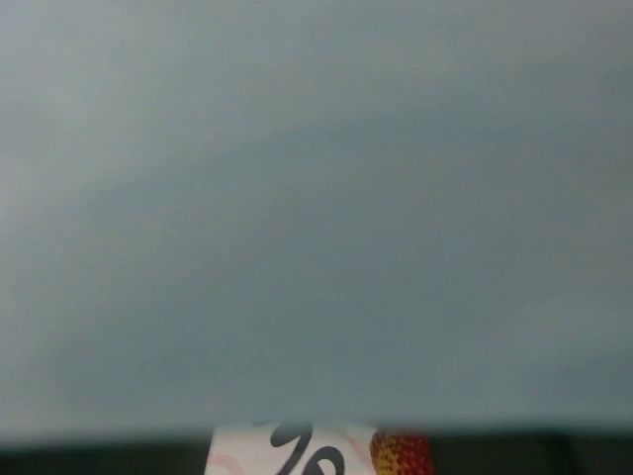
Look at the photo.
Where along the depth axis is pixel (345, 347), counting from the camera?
134 millimeters
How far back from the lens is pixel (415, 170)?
145 millimeters
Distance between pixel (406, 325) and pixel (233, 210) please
72 millimeters
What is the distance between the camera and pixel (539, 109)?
151 millimeters
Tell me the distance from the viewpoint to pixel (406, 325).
135 millimeters
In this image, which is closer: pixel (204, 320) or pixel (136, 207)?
pixel (204, 320)
